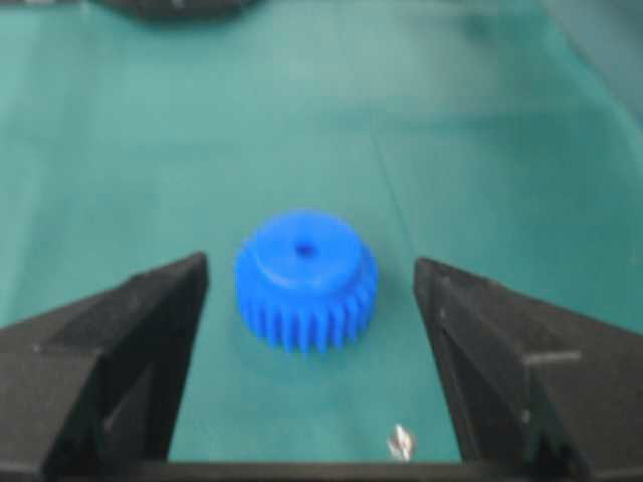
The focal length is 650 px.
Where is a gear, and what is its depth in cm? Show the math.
Location: (306, 271)
Edge pixels: (236, 281), (376, 281)
Apparent size = 376 - 236 = 140 px
Real size ≈ 7.6 cm
Depth = focal length · real size / apparent size = 650 · 7.6 / 140 = 35.3 cm
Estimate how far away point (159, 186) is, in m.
0.451
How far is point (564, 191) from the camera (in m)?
0.459
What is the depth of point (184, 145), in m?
0.486
